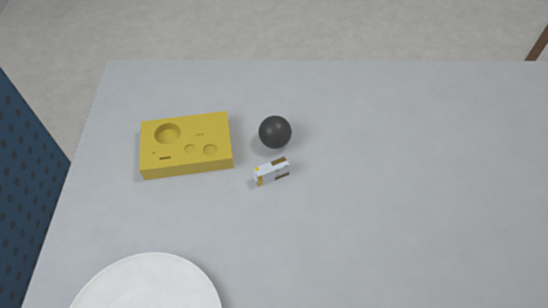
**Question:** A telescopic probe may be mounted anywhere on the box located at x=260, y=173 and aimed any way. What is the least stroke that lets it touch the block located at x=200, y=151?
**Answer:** 4.6 centimeters

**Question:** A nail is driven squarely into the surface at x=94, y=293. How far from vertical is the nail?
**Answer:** 22 degrees

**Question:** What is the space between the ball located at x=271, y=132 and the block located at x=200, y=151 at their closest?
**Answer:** 5.6 centimeters

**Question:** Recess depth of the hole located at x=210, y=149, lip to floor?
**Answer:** 0.6 centimeters

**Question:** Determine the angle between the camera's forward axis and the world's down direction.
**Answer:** 35 degrees

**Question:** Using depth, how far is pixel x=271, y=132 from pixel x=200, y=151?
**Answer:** 14.1 centimeters

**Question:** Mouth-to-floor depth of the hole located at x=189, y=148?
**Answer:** 0.5 centimeters

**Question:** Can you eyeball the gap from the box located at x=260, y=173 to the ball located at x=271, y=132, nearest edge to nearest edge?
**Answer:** 2.9 centimeters

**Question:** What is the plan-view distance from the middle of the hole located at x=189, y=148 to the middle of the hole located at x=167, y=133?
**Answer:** 6.1 centimeters

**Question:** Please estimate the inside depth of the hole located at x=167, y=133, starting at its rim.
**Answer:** 2.0 centimeters

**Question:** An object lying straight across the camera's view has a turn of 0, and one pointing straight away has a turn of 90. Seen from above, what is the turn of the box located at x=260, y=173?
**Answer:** 25 degrees

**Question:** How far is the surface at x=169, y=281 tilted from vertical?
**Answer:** 73 degrees

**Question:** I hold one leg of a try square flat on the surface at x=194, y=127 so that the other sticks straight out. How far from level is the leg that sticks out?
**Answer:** 90 degrees

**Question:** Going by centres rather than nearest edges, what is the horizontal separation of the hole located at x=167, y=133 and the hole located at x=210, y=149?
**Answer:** 9.6 centimeters

